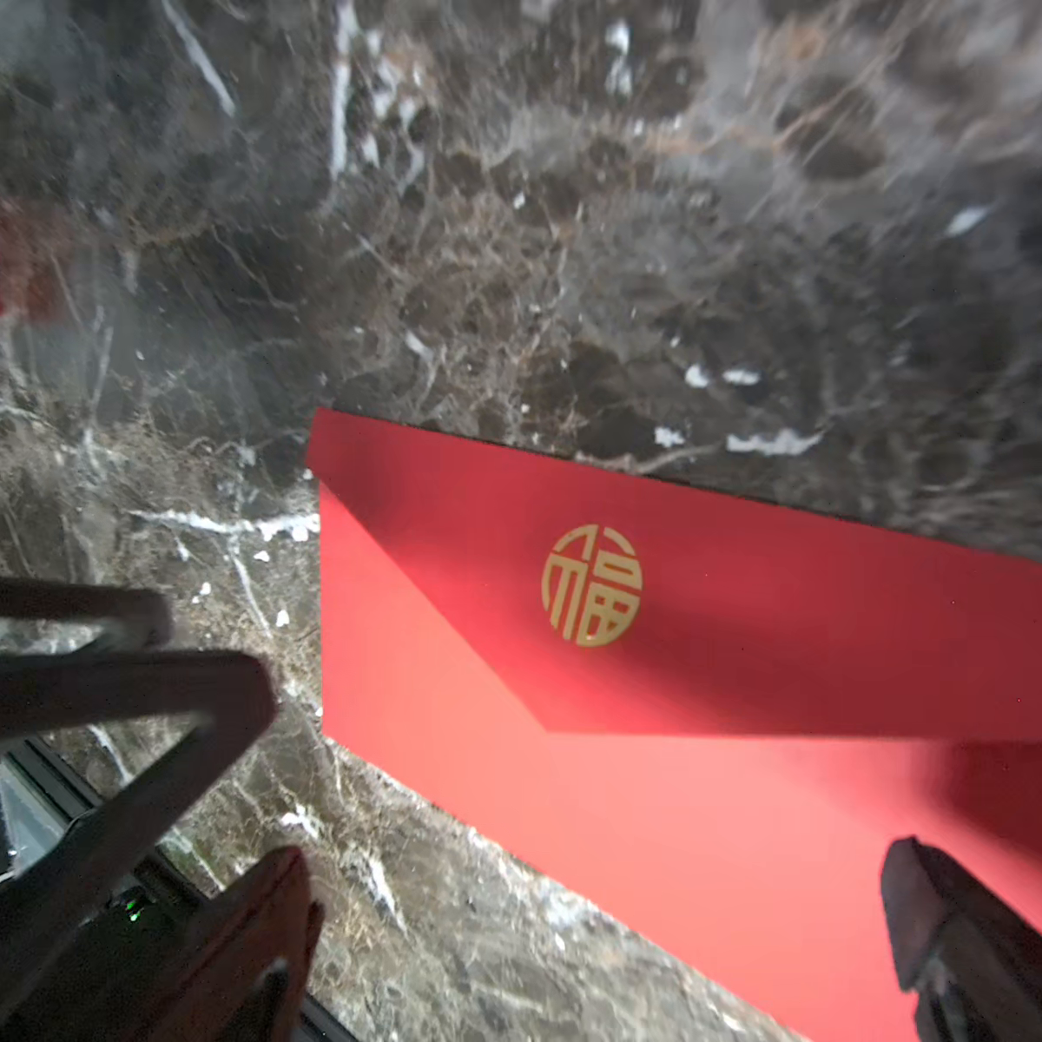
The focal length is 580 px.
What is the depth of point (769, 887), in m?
0.13
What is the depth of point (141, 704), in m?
0.10
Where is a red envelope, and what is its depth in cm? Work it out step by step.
Pixel: (724, 837)
Endpoints: (713, 977), (813, 516)
Apparent span = sqrt((813 - 713)^2 + (977 - 516)^2) = 472 px
Real span ≈ 10.8 cm
Distance from the camera = focal length * real span / apparent span = 580 * 10.8 / 472 = 13.3 cm
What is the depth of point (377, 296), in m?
0.17
